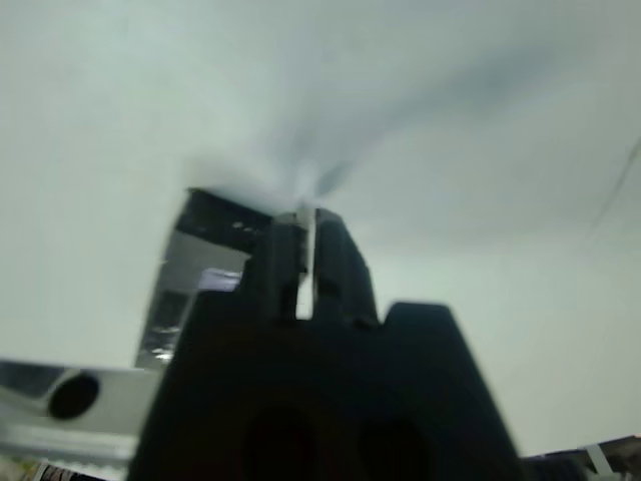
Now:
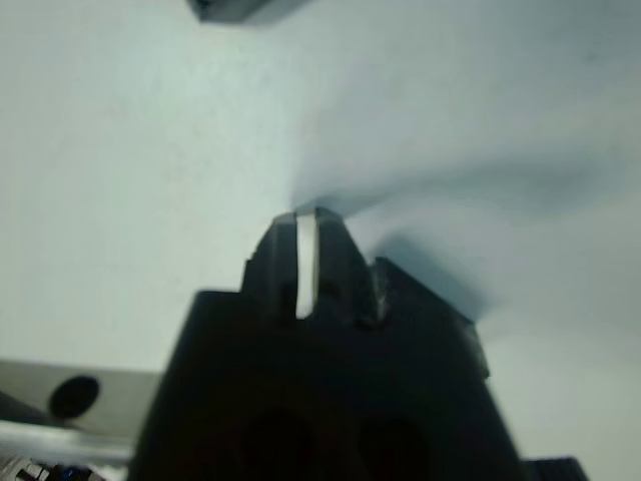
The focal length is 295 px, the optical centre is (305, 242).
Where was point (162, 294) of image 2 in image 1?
[33, 290]
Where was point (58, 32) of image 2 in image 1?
out of view
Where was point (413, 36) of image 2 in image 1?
out of view
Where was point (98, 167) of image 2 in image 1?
out of view
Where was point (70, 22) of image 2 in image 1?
out of view
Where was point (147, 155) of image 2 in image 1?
out of view
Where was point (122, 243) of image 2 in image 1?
out of view
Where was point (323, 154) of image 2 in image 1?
[92, 110]
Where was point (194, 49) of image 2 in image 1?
out of view
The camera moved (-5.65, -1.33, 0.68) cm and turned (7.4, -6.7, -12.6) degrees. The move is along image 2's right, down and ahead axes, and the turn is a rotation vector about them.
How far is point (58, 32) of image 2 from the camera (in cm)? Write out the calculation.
Match in image 1: out of view, so can't triangulate
Depth by eye ≈ 10.3 cm
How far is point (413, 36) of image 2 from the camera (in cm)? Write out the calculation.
Match in image 1: out of view, so can't triangulate
Depth by eye ≈ 8.2 cm
